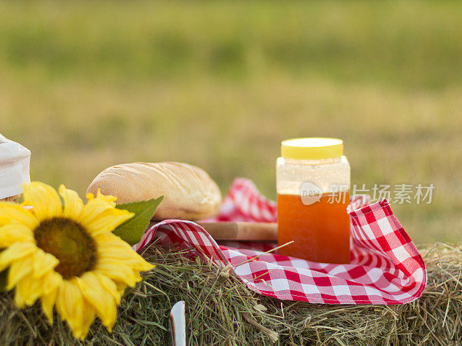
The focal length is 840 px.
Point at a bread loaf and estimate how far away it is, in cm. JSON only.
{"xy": [165, 182], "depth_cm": 112.5}
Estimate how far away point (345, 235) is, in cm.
114.0
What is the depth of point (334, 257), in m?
1.14
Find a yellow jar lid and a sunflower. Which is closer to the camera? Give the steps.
Yellow jar lid: at (311, 148), depth ≈ 110.8 cm
Sunflower: at (64, 254), depth ≈ 87.1 cm
Comparison: 87.1 < 110.8
Closer: sunflower
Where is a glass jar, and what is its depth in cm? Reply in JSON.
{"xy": [313, 200], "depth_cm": 111.9}
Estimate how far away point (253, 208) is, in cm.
148.7
